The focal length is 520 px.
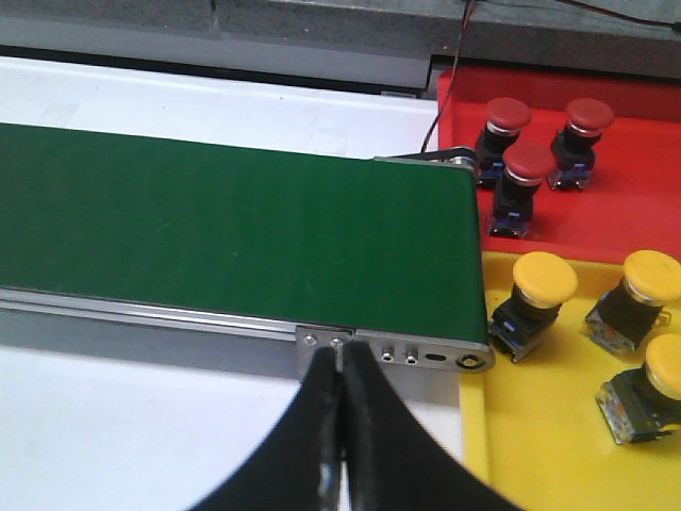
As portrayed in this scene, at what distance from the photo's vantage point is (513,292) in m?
0.336

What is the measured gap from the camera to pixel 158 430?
1.078ft

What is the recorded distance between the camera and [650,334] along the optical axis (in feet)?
1.241

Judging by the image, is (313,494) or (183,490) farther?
(183,490)

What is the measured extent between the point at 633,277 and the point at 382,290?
0.153 meters

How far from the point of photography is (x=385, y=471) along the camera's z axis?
0.068m

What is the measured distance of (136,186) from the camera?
1.207 feet

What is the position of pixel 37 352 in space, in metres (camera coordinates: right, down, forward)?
(-0.205, 0.075, 0.362)

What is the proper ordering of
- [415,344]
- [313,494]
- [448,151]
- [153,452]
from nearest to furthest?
[313,494]
[415,344]
[153,452]
[448,151]

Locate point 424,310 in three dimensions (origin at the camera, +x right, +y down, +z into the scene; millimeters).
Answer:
(51, 39, 306)

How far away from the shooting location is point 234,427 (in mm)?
331

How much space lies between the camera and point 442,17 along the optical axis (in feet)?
1.620

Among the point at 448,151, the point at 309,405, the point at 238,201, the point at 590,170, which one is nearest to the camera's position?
the point at 309,405

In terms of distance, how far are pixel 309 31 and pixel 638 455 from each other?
44.6 cm

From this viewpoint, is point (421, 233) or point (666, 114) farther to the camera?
point (666, 114)

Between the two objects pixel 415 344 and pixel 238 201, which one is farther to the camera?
pixel 238 201

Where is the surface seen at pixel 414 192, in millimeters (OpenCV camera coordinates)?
(55, -36, 372)

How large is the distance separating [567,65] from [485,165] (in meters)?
0.153

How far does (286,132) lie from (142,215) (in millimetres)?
217

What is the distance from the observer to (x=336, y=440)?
0.082 m

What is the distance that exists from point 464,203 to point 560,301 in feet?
0.307

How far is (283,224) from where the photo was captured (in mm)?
348

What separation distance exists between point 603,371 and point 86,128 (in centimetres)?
50.3
